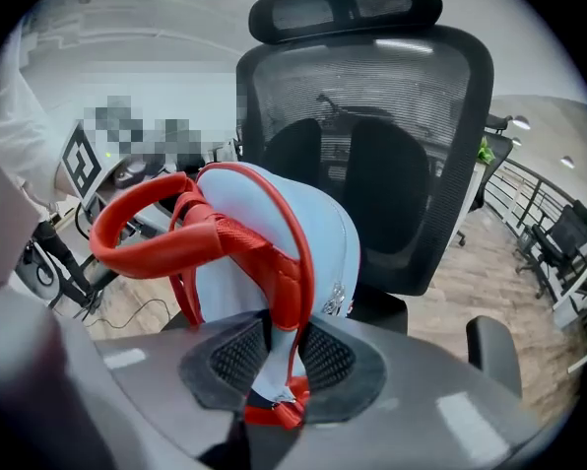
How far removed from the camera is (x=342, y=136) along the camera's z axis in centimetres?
23.7

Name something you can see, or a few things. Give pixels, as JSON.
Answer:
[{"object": "bag", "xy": [314, 222]}]

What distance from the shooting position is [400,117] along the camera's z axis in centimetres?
17.8

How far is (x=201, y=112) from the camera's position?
7.208 feet

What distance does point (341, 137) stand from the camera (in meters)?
0.239

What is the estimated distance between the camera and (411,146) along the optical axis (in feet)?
0.626
